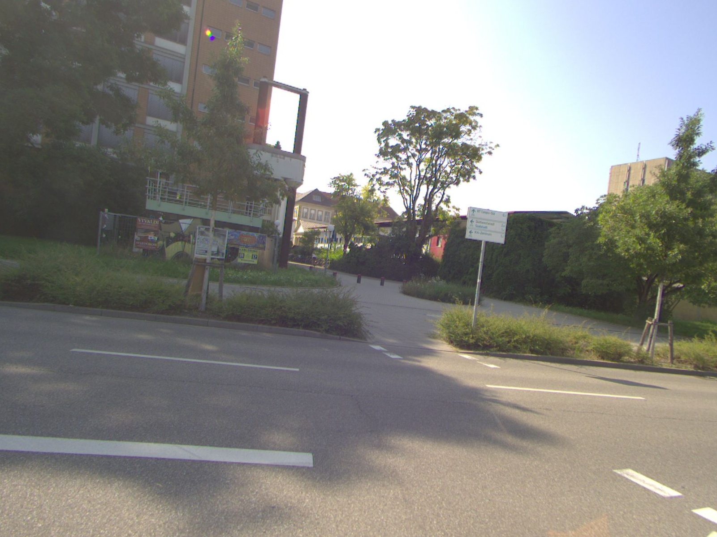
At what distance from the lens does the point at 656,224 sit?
1173cm

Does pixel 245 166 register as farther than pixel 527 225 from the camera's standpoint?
No

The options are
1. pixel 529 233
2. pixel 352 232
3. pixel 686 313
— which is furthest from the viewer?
pixel 352 232

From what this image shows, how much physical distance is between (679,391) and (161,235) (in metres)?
18.7

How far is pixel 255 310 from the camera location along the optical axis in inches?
386

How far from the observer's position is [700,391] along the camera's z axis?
877 cm

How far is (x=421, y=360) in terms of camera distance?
27.1ft

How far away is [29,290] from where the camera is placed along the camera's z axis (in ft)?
30.1

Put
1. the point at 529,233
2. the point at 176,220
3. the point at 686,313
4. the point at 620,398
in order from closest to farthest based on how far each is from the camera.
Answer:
the point at 620,398 → the point at 176,220 → the point at 529,233 → the point at 686,313

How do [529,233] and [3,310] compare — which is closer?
[3,310]

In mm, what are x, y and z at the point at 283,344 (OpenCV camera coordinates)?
(-1392, 1375, 8375)

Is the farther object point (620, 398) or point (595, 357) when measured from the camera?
point (595, 357)

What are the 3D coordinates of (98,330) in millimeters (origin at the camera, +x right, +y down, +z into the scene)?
(-4310, 999, 7567)

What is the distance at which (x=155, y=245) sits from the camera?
723 inches

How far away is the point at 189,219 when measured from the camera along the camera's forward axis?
1958cm

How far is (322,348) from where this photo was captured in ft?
27.4

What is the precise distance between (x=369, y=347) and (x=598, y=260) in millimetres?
15738

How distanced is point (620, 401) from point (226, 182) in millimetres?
8542

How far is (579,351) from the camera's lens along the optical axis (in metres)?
11.4

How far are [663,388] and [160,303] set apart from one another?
10480mm

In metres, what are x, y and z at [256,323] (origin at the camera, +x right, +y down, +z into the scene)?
(-2.24, 1.18, 9.89)

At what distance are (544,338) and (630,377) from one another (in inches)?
80.6

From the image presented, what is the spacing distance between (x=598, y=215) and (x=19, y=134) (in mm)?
26345
